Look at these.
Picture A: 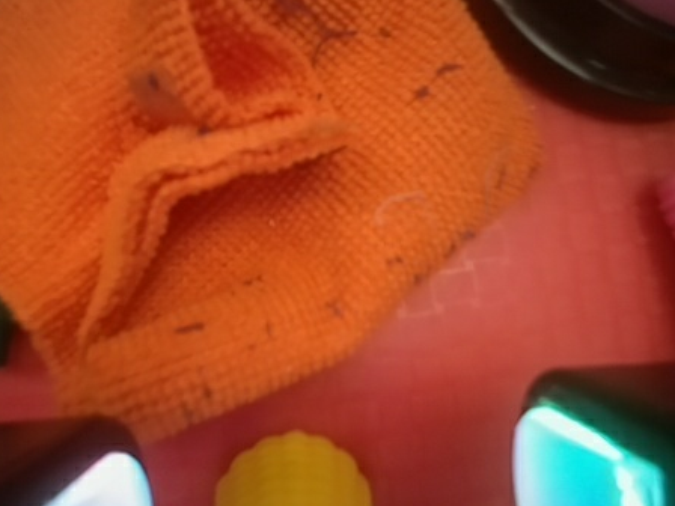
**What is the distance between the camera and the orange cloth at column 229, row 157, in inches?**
Roughly 2.8 inches

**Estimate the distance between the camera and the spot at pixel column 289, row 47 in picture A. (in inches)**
Roughly 3.3 inches

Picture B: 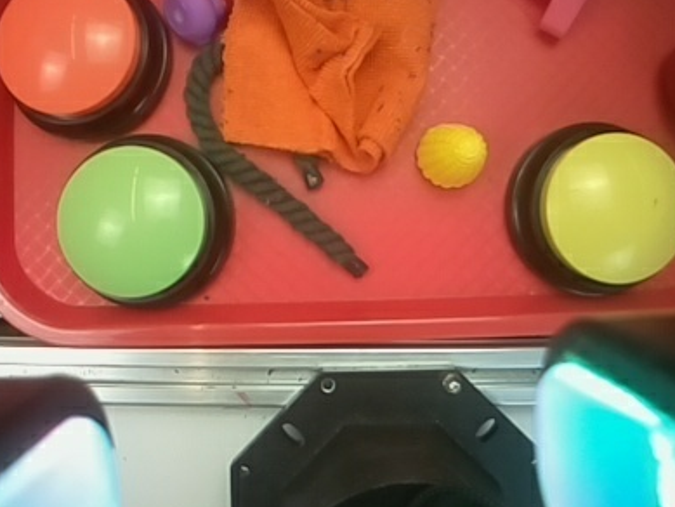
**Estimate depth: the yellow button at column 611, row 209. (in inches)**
Roughly 10.2 inches

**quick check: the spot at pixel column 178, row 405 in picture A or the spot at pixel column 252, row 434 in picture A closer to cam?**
The spot at pixel column 178, row 405 in picture A

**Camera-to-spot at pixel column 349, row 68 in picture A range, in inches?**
Roughly 3.5 inches

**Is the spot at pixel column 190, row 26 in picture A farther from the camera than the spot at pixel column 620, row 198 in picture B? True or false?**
False

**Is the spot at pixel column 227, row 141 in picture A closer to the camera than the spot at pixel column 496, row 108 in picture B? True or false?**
True

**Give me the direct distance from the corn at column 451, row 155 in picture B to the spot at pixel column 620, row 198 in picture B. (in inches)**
Roughly 3.1 inches

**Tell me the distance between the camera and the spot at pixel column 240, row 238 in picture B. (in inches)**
Roughly 11.7 inches

